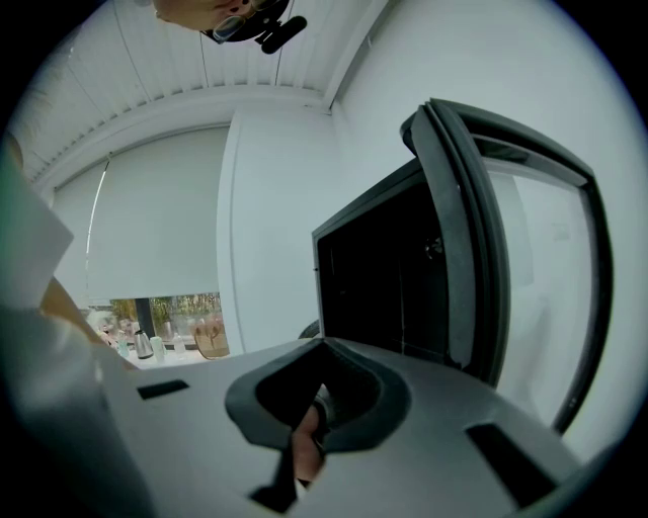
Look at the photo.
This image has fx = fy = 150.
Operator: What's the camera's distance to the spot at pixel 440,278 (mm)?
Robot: 377 millimeters.
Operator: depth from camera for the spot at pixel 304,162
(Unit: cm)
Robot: 116.4 centimeters.
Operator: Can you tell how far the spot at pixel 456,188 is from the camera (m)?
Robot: 0.079 meters.
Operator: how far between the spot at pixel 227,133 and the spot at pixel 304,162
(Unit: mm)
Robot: 966 millimeters.
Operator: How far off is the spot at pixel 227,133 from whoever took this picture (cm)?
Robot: 114.5 centimeters.
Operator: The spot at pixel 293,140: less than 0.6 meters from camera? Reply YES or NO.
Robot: NO.
